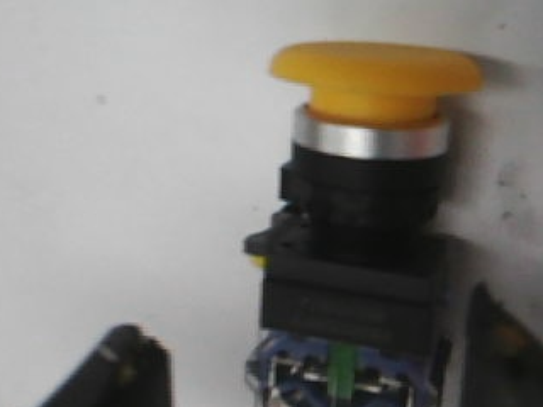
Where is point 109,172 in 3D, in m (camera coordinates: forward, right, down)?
(0.184, -0.035, -0.007)

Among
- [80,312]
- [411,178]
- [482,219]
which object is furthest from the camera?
[80,312]

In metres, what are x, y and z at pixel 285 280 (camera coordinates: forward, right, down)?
(0.146, 0.003, 0.013)

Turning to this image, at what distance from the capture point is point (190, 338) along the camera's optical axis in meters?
0.189

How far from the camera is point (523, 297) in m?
0.167

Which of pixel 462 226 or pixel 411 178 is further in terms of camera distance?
pixel 462 226

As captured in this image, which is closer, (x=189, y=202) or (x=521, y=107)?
(x=521, y=107)

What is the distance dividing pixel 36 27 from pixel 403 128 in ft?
0.285

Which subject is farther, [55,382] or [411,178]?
[55,382]

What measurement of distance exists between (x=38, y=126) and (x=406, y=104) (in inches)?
3.42

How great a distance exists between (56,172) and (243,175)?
4.3cm

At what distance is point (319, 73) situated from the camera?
0.138 m

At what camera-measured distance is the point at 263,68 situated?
0.556 feet

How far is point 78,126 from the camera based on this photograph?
0.183 meters

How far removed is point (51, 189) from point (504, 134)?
0.099 meters

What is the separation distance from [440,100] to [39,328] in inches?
4.16

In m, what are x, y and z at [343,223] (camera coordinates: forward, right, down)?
(0.146, 0.013, 0.003)

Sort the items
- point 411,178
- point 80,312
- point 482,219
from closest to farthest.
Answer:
1. point 411,178
2. point 482,219
3. point 80,312

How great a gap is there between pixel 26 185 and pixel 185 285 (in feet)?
0.140

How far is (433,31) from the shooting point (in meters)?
0.159

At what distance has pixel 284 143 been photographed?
6.78 inches

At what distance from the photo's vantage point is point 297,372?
153mm

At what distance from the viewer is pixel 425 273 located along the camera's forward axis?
0.460ft
